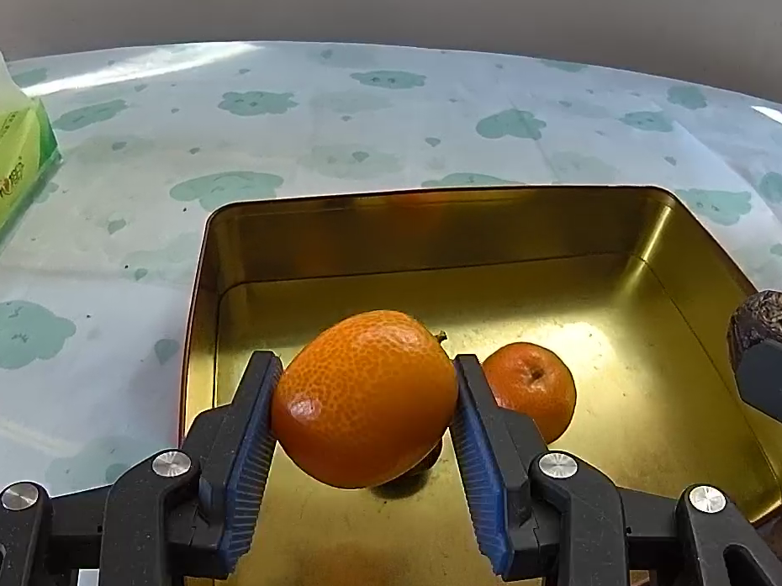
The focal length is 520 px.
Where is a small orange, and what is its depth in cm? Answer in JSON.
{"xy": [367, 396], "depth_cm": 9.5}
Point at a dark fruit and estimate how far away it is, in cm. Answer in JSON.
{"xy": [768, 316], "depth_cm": 11.3}
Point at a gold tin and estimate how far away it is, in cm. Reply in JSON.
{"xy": [614, 278], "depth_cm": 25.8}
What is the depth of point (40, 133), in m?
0.29
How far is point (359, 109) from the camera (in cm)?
40.0
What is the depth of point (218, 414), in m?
0.09
